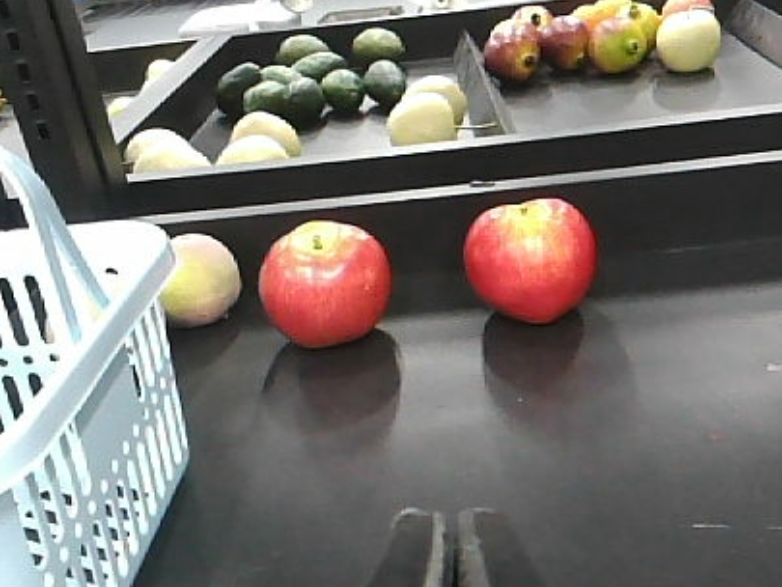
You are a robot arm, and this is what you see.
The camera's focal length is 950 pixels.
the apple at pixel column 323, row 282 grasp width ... 9.6 centimeters
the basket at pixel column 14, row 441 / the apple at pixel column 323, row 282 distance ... 34.2 centimeters
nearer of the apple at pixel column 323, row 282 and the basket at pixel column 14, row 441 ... the basket
